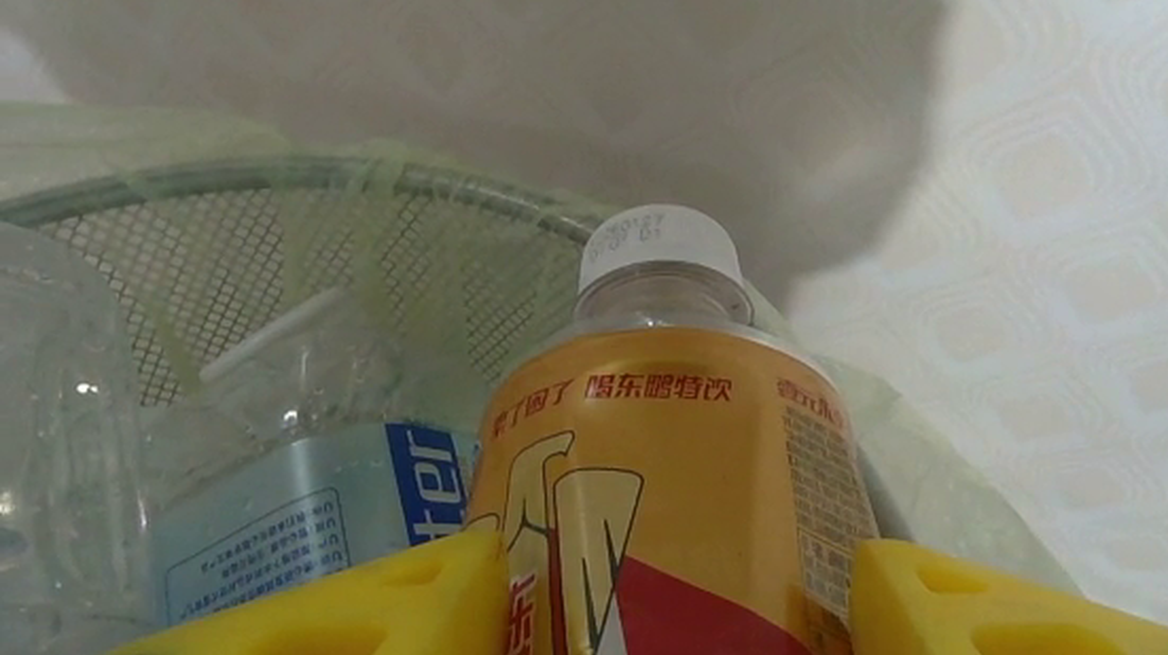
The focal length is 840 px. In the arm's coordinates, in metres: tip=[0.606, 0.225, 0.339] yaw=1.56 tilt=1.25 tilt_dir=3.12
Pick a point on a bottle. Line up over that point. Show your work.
Bottle: pixel (668, 547)
Spot straight below the gripper: (683, 581)
Offset right in the image ≈ -0.002 m
Offset up in the image ≈ 0.002 m
Image right, in the arm's axes = (cos(yaw), sin(yaw)) = (cos(1.56), sin(1.56)) = (0.011, 1.000)
Image up, in the arm's axes = (-sin(yaw), cos(yaw)) = (-1.000, 0.011)
Move = offset right * image right + offset up * image up = -0.002 * (0.011, 1.000) + 0.002 * (-1.000, 0.011) = (-0.002, -0.002) m
New position = tip + move = (0.606, 0.225) + (-0.002, -0.002) = (0.604, 0.223) m
Distance to move = sqrt((-0.002)^2 + (-0.002)^2) = 0.003 m
Lined up before moving (within 0.02 m)? 0.003 < 0.02, so yes
